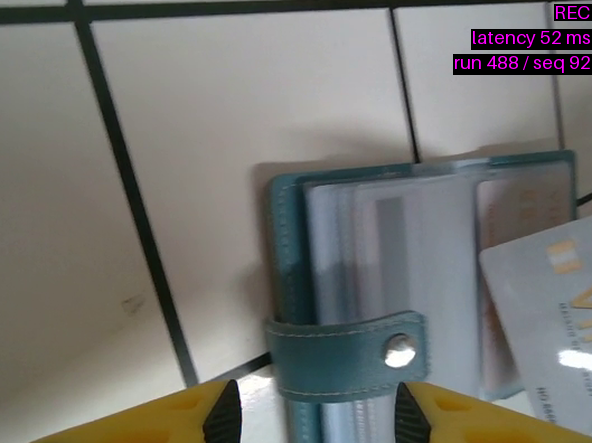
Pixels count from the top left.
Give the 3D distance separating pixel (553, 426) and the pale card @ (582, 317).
11.1 cm
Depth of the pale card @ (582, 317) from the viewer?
15.7 cm
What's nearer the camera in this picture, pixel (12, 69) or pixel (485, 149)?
pixel (12, 69)
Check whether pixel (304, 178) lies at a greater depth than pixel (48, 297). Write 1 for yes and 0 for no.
1
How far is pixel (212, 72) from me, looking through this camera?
12.3 cm
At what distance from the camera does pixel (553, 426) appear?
6.7 cm
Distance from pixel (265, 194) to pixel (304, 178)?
1.3 cm
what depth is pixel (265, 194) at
13.2 cm
